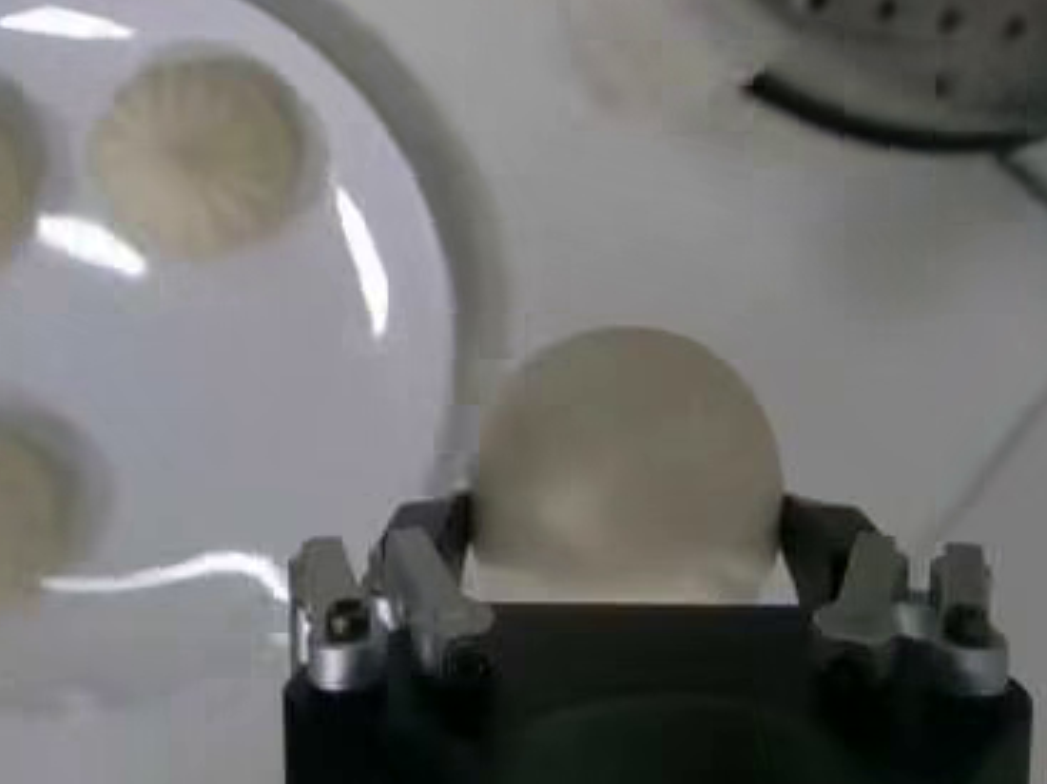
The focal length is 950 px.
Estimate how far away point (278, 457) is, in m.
0.425
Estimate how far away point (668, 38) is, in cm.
25.1
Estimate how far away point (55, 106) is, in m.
0.392
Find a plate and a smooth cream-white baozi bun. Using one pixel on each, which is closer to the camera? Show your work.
Plate: at (238, 380), depth ≈ 42.0 cm
Smooth cream-white baozi bun: at (201, 135), depth ≈ 38.0 cm
Compare the depths: 38.0 < 42.0
Answer: smooth cream-white baozi bun
